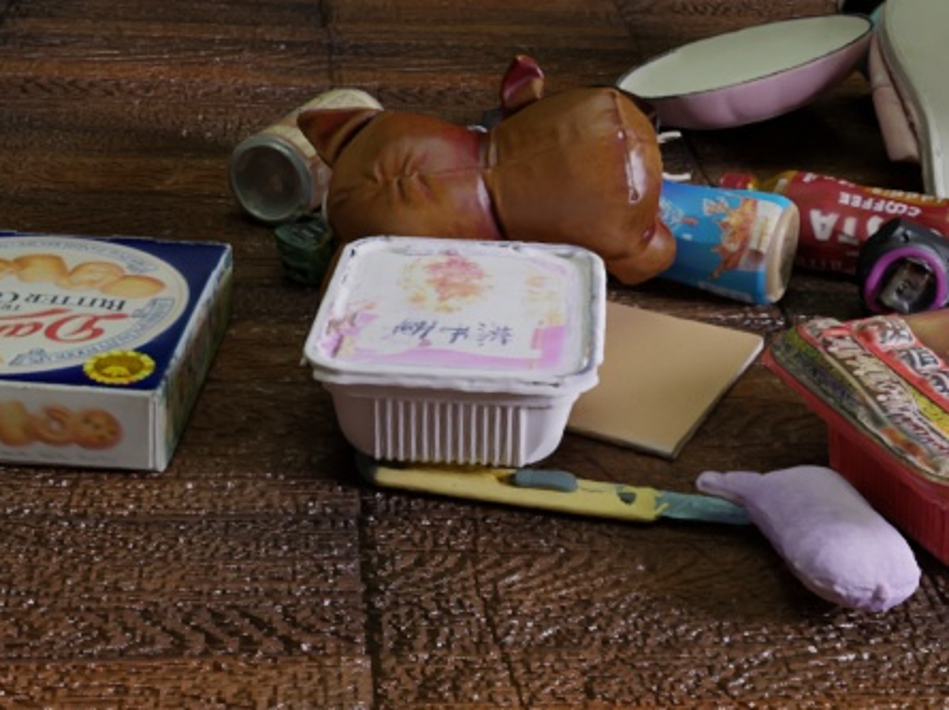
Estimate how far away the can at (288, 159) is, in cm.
122.6
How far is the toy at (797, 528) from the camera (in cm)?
87.0
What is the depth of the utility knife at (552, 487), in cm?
91.5
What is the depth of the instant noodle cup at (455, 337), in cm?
96.2
